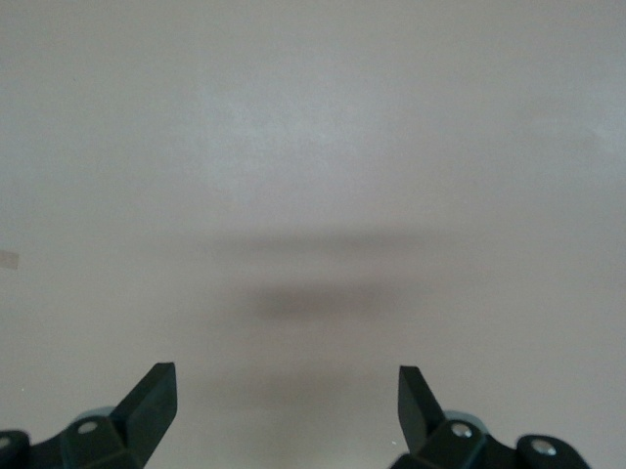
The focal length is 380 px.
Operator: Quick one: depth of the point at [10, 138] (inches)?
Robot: Estimated at 19.3 inches.
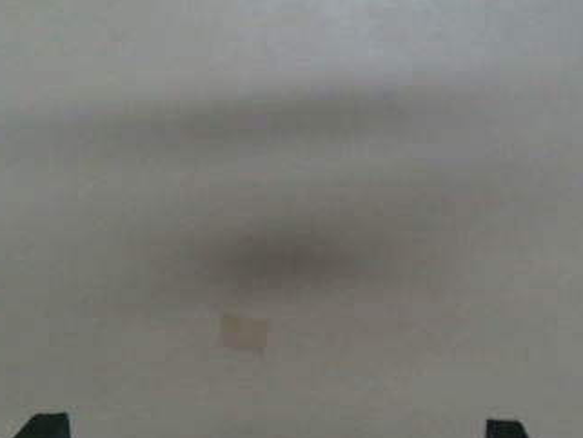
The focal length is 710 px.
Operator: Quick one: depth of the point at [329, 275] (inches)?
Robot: Estimated at 17.7 inches.
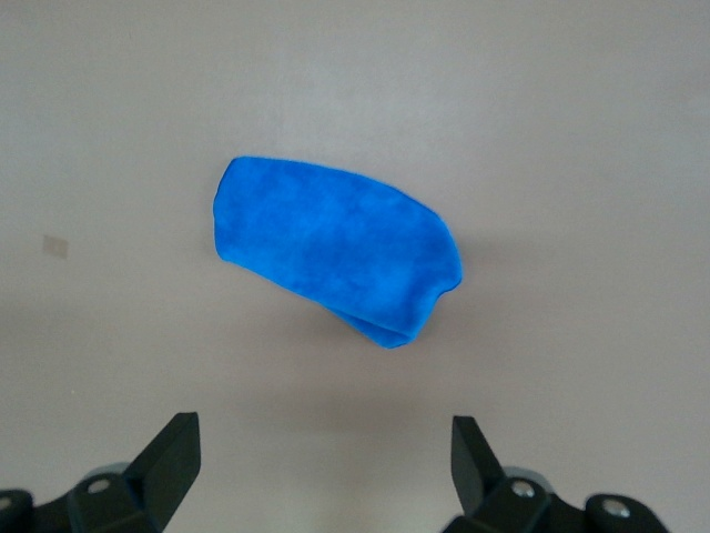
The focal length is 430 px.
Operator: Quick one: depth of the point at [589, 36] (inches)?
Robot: Estimated at 17.8 inches.
